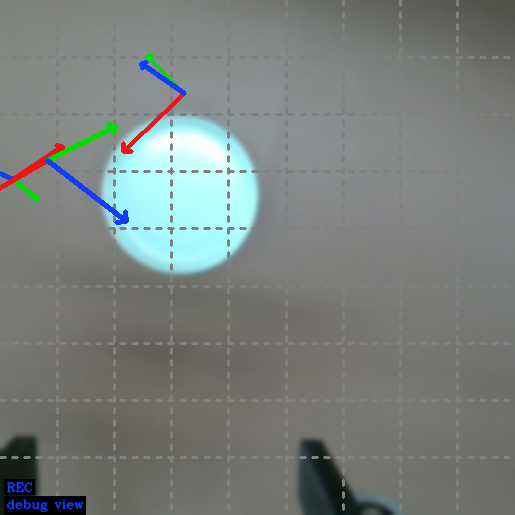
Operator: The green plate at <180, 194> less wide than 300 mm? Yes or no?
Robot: yes
